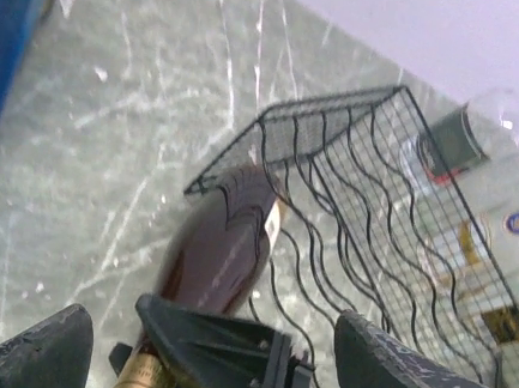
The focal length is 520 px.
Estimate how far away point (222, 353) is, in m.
0.269
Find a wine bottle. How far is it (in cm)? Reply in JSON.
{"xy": [487, 131], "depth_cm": 63.0}
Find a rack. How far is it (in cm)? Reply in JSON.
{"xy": [335, 145], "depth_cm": 65.9}
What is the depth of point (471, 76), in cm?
83.6
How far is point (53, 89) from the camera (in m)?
0.460
